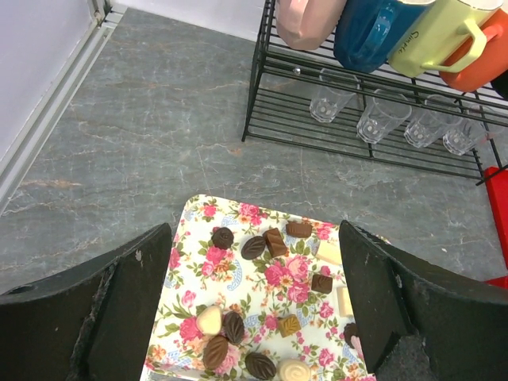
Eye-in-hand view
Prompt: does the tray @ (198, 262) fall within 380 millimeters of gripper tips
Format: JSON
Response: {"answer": true}

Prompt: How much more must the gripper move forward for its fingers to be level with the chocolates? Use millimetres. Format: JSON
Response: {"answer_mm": 120}

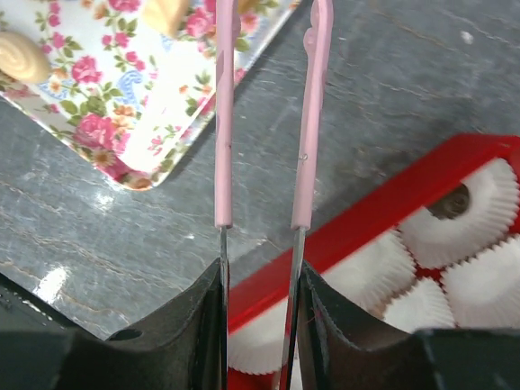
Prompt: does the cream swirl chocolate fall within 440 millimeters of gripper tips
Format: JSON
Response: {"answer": true}

